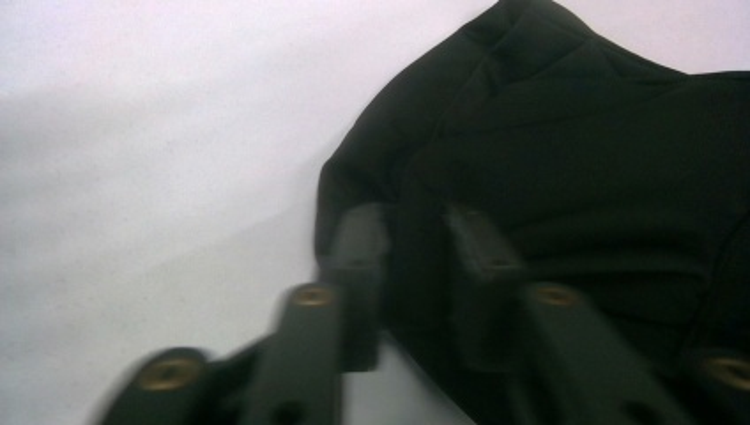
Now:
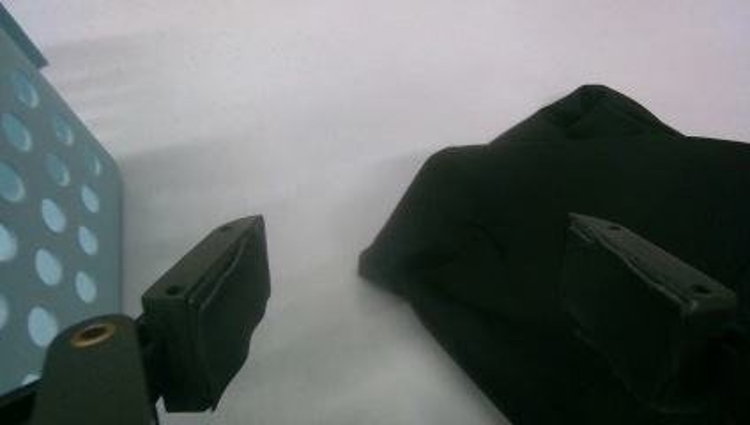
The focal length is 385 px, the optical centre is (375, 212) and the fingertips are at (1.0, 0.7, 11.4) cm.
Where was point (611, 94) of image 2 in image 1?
[536, 1]
